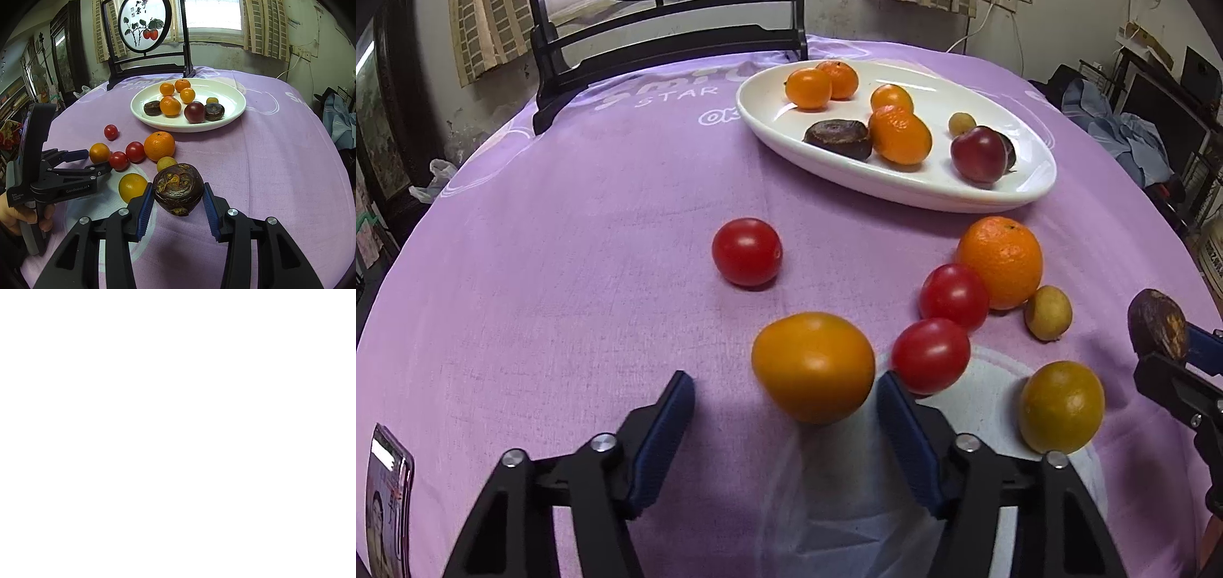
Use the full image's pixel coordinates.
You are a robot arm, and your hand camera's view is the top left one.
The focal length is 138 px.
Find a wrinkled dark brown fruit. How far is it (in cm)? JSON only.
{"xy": [178, 191], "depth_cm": 10.1}
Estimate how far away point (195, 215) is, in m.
0.143
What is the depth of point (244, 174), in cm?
17.2
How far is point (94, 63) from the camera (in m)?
1.111
